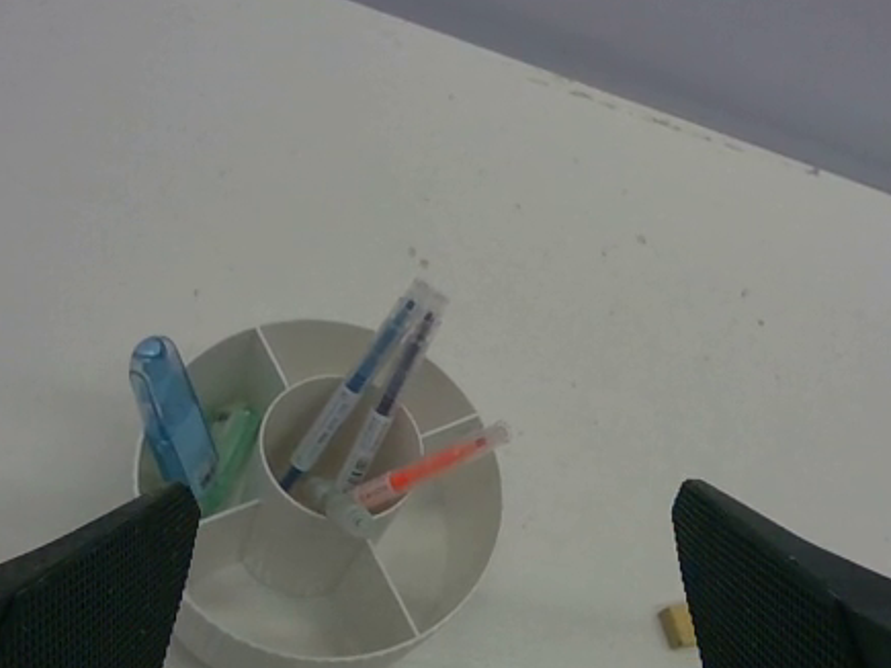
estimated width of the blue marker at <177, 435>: 2.3 cm.
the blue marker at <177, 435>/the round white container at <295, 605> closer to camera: The blue marker.
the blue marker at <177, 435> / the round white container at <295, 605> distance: 10.2 cm.
